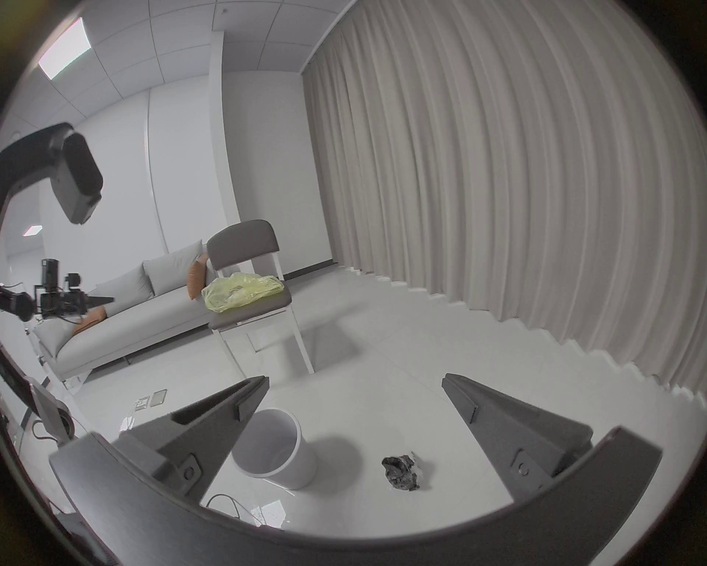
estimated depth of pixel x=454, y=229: 107 centimetres
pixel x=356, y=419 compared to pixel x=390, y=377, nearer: pixel x=356, y=419
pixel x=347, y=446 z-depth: 55 centimetres
